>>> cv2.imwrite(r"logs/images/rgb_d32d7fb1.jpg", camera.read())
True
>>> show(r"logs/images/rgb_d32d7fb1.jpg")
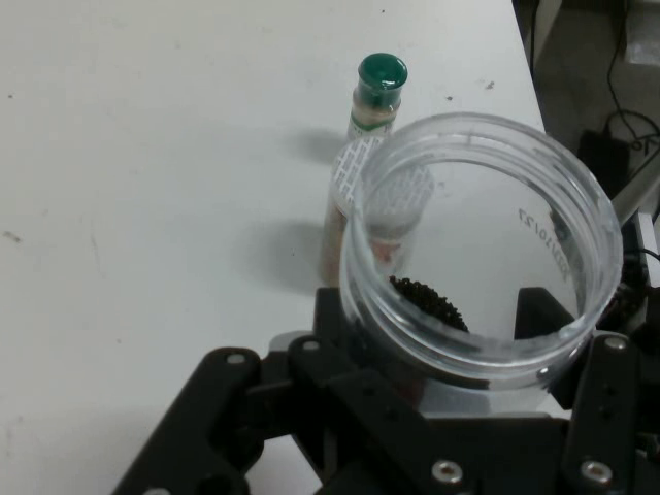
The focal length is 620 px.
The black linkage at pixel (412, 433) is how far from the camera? 102 mm
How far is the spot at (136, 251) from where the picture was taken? 481 mm
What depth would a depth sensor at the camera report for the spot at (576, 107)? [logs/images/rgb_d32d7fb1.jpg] 1369 mm
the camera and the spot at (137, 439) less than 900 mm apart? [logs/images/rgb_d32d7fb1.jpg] Yes
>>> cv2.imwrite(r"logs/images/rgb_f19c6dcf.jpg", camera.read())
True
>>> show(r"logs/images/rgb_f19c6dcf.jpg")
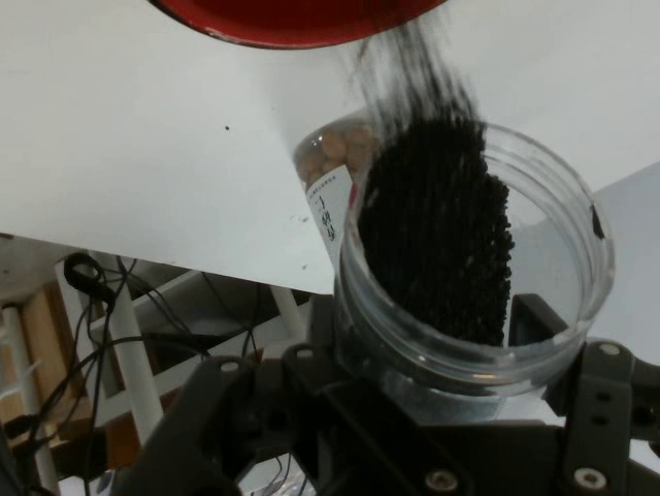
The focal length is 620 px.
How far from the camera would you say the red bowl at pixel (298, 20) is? 220 mm
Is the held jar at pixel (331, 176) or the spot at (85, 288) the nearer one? The held jar at pixel (331, 176)
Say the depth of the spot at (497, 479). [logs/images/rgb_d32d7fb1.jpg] 101 mm
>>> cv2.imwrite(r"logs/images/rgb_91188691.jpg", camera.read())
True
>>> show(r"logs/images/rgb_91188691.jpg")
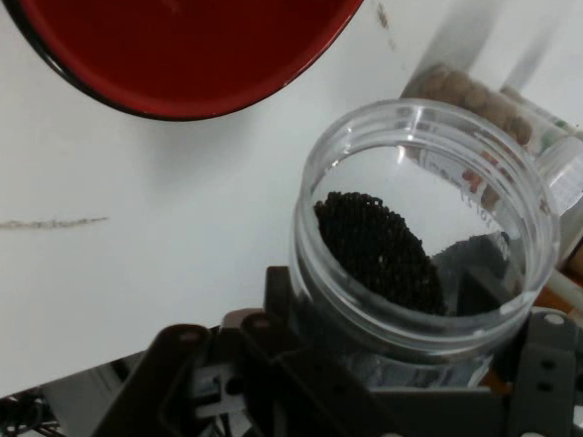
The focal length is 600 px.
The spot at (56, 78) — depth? 257 mm
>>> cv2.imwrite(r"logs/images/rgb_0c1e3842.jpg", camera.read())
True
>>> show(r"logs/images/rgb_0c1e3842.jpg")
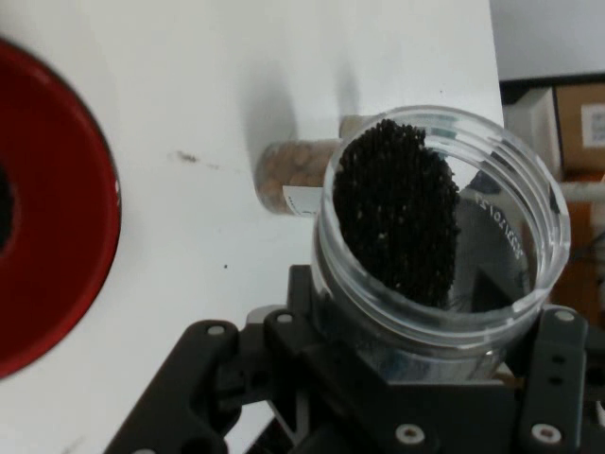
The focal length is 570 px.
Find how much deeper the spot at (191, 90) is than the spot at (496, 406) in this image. 302 mm
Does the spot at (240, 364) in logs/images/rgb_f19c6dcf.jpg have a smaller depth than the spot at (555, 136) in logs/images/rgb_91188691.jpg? Yes
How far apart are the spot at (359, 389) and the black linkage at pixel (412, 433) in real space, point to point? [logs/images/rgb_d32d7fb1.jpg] 16 mm
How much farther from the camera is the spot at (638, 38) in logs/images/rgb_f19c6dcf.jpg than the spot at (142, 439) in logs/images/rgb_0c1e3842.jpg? 359 mm
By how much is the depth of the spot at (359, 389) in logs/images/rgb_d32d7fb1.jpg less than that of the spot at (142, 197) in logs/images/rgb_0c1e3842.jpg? 273 mm
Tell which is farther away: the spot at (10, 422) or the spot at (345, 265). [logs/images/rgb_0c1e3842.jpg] The spot at (10, 422)
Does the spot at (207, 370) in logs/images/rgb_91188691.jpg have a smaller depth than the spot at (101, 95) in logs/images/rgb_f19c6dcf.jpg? Yes
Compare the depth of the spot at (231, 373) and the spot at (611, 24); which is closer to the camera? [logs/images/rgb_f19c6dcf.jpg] The spot at (231, 373)
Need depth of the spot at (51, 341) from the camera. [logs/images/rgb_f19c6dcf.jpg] 1707 mm
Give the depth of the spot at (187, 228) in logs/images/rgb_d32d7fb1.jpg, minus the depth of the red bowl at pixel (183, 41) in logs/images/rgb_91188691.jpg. 254 mm
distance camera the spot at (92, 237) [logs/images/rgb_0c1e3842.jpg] 305 mm
